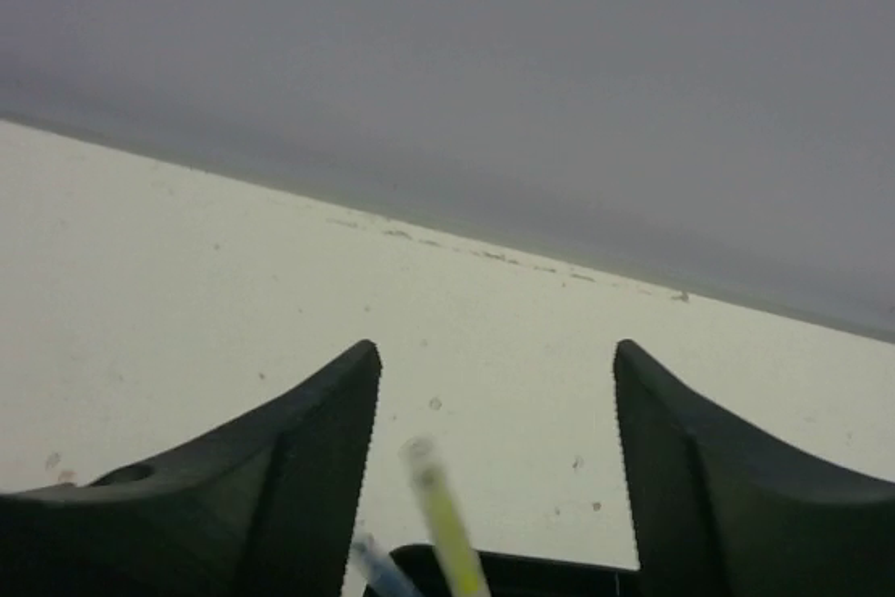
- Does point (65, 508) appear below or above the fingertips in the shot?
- Point (65, 508) appears below the fingertips in the shot.
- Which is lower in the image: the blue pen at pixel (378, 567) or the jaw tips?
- The blue pen at pixel (378, 567) is lower in the image.
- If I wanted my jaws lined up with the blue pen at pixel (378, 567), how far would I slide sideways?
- Something like 36 millimetres left.
